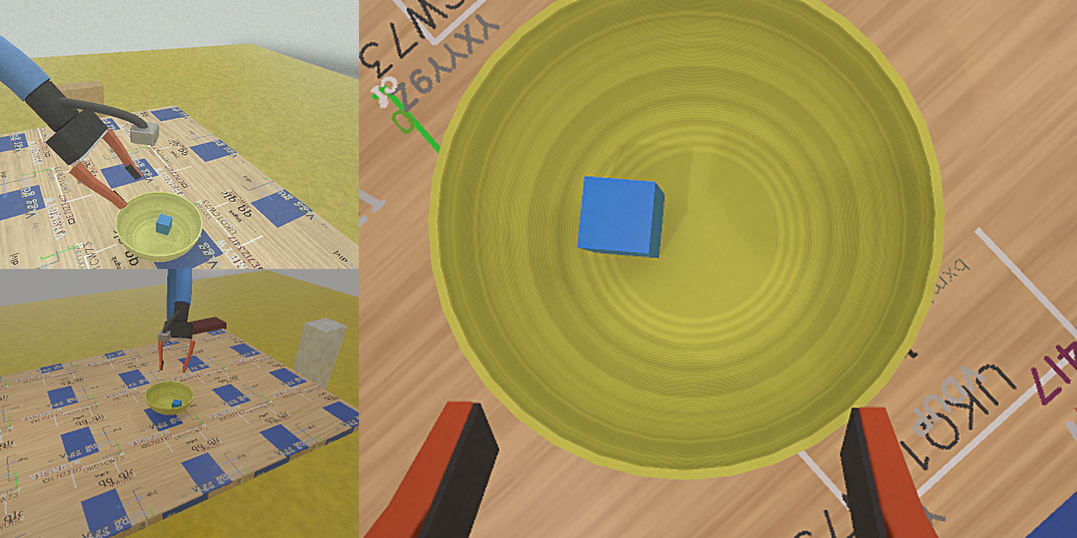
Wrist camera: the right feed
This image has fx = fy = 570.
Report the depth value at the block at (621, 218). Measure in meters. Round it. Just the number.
0.20
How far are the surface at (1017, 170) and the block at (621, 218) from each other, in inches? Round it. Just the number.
6
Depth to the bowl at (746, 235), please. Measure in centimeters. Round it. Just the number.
23
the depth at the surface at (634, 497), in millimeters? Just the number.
231
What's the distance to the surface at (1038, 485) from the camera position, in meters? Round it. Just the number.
0.23
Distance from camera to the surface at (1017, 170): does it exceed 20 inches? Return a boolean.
false
